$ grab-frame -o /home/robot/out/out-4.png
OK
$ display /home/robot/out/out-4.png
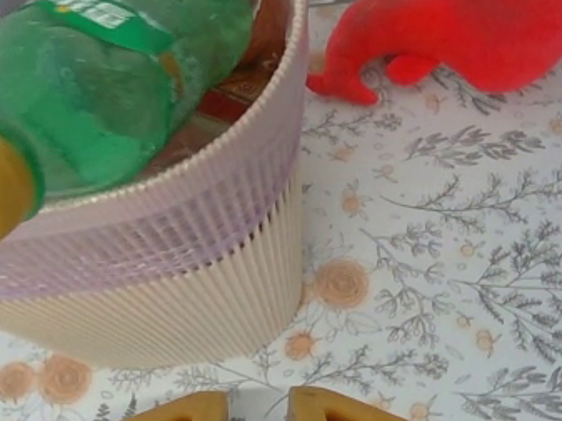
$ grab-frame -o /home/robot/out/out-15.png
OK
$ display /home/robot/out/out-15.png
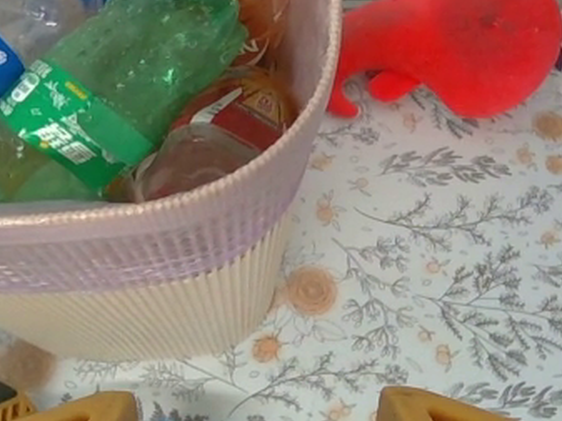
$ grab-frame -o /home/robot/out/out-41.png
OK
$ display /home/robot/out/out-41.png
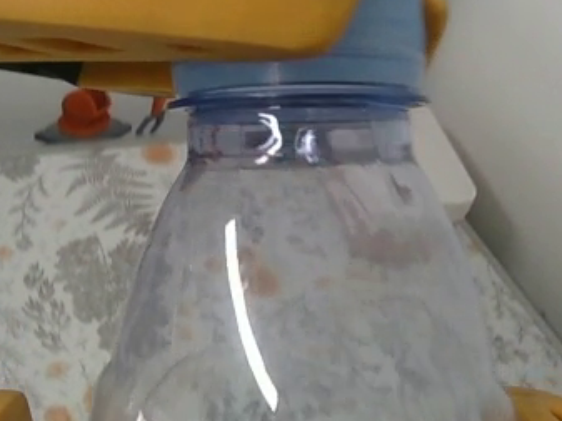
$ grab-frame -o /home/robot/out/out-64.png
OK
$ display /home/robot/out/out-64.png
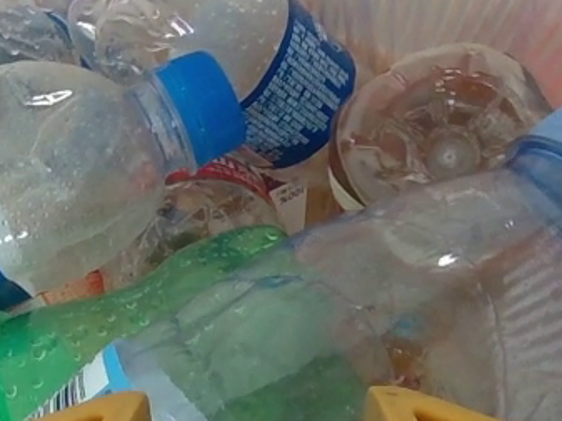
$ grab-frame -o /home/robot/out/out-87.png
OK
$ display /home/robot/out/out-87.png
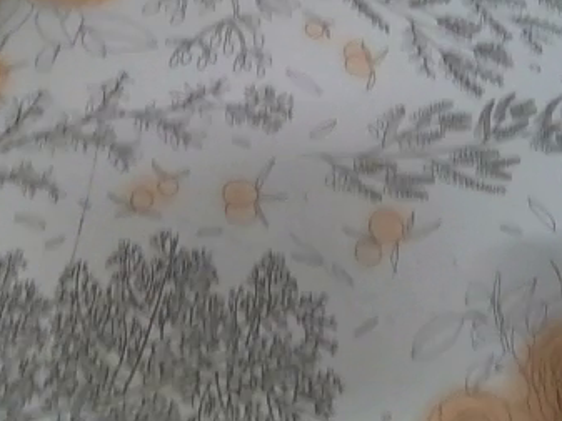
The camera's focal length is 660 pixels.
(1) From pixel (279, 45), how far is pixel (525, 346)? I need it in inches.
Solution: approx. 5.0 inches
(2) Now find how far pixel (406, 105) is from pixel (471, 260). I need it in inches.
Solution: approx. 2.3 inches
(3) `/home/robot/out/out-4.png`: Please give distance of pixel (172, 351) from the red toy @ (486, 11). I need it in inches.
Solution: approx. 13.2 inches
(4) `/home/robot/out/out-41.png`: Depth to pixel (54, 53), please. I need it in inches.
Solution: approx. 2.9 inches
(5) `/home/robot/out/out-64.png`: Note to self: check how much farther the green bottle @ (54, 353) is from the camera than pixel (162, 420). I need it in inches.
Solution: approx. 1.4 inches
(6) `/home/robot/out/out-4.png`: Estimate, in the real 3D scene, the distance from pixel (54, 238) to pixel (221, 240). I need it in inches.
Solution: approx. 2.9 inches
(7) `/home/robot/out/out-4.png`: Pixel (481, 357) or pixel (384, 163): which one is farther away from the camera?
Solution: pixel (384, 163)
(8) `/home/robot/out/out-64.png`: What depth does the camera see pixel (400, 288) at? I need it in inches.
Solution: approx. 5.4 inches
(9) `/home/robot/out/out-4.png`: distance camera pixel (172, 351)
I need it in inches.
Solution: approx. 17.0 inches
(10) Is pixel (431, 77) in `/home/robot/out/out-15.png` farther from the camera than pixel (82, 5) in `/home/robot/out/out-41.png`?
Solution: yes
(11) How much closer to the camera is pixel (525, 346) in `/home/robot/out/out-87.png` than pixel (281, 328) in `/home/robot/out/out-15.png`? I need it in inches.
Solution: 11.3 inches
